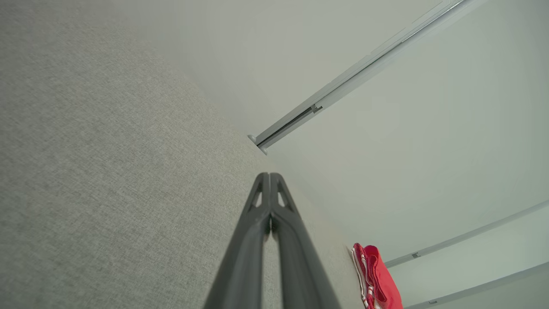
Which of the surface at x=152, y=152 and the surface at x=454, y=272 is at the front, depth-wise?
the surface at x=152, y=152
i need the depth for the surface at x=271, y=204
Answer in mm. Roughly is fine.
81 millimeters
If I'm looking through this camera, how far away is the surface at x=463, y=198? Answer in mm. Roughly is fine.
949 millimeters
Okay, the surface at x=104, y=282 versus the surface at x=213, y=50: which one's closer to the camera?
the surface at x=104, y=282
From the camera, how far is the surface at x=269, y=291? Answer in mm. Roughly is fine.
238 millimeters
